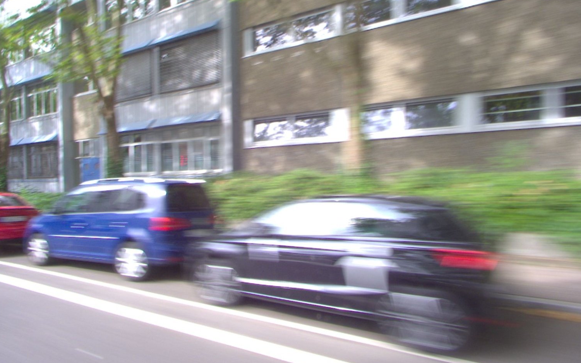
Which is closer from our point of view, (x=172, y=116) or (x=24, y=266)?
(x=24, y=266)

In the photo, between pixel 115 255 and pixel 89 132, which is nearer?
pixel 115 255

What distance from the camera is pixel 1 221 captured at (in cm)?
844

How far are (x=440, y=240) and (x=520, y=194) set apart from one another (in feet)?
13.9

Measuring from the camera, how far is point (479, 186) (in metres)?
7.77

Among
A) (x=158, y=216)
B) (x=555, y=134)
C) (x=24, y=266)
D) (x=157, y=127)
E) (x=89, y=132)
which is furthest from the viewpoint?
(x=89, y=132)

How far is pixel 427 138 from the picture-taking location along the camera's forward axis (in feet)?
41.3

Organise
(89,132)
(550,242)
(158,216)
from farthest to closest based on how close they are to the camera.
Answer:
(89,132) → (550,242) → (158,216)

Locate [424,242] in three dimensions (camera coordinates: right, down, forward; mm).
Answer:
(1254, 550, 3599)

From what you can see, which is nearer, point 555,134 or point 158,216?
point 158,216

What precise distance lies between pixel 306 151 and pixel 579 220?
9.58m

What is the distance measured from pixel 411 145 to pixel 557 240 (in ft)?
22.3

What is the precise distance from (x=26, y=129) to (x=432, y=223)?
93.7 ft

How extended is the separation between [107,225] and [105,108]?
9.72 metres

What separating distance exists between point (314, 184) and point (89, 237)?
200 inches

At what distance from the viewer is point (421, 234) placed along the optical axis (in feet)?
12.0

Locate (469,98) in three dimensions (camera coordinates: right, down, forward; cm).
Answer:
(560, -250, 1208)

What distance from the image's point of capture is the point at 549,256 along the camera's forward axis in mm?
6442

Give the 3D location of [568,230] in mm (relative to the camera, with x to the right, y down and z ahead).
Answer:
(4513, 768, 6284)

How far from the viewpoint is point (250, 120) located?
16342mm

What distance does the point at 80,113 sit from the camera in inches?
892

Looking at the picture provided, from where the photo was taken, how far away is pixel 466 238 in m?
3.61

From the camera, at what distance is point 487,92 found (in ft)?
39.2
